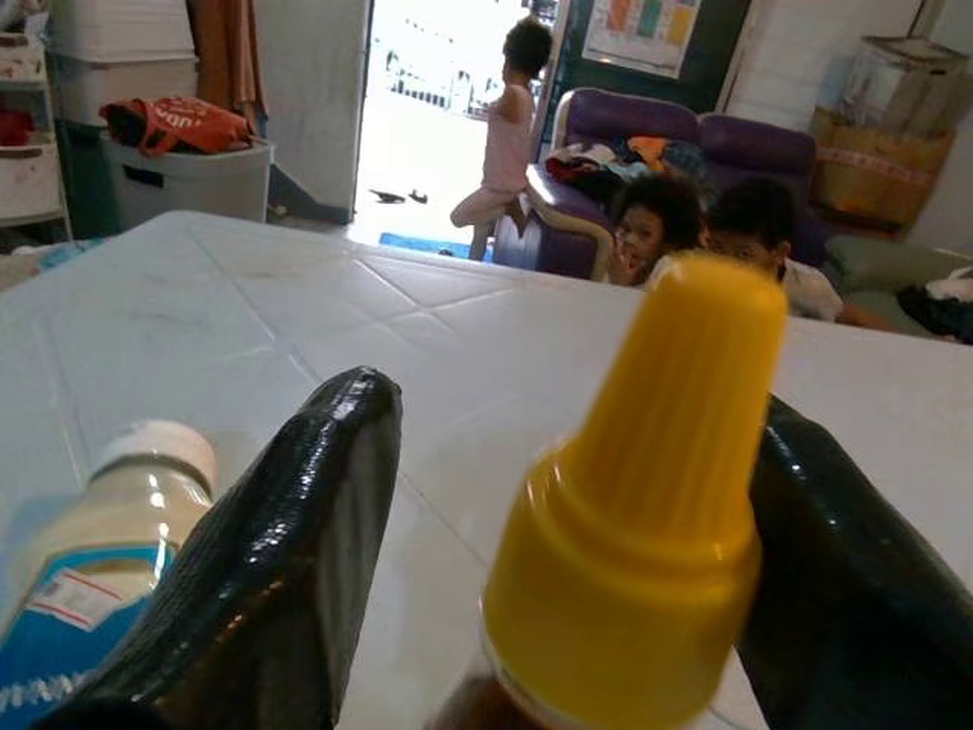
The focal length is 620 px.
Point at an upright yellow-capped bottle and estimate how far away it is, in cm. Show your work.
Pixel: (637, 504)
Edges: (526, 473), (761, 562)
Span in pixels = √((761 - 526)² + (562 - 473)²) = 251 px
True span ≈ 2.7 cm
Depth = focal length · true span / span in pixels = 620 · 2.7 / 251 = 6.7 cm
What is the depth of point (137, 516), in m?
0.18
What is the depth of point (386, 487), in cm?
7.8
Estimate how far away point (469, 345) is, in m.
0.41
